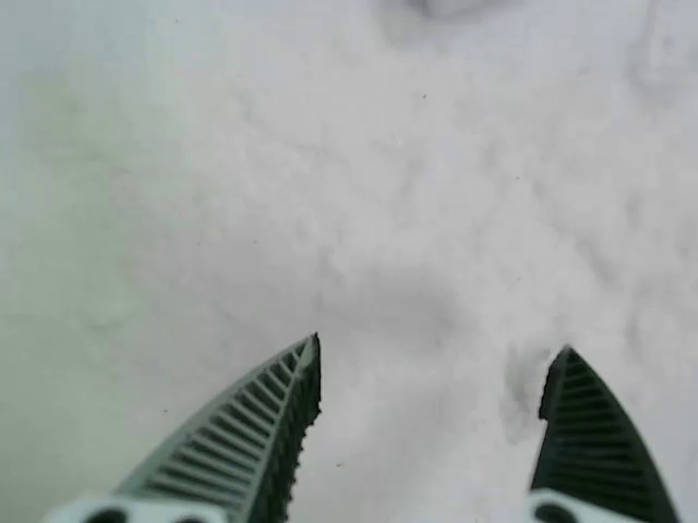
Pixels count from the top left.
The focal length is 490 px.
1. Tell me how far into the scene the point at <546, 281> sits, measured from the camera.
Approx. 15.3 cm.
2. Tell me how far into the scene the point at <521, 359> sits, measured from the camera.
Approx. 15.4 cm.
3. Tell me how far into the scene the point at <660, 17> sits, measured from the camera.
Approx. 15.0 cm.
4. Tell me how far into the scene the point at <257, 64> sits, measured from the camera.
Approx. 16.1 cm.
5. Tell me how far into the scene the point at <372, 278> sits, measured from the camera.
Approx. 15.7 cm.
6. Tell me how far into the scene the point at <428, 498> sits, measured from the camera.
Approx. 15.6 cm.
